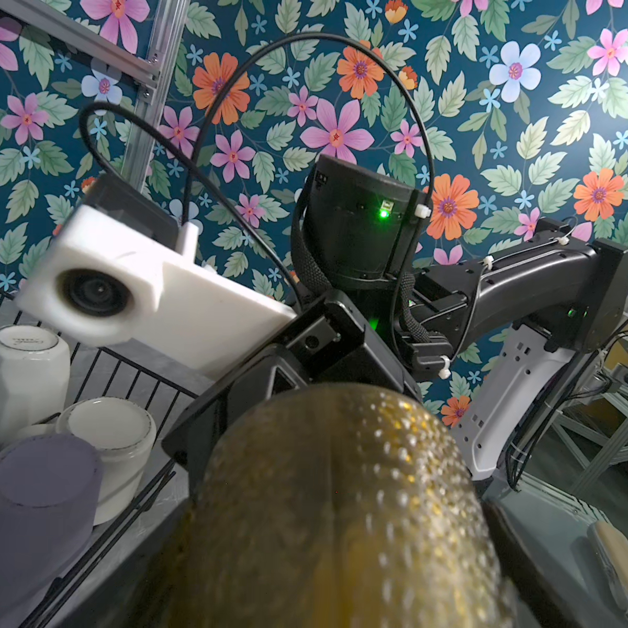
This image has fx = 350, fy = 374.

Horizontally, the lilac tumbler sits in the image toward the left.
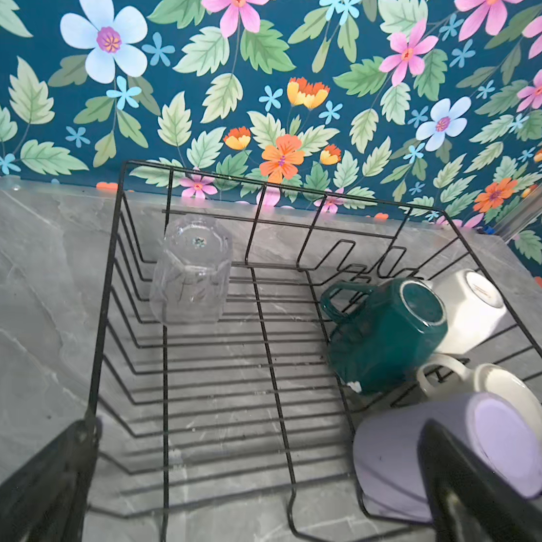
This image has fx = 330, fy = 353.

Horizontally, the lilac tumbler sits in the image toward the right.
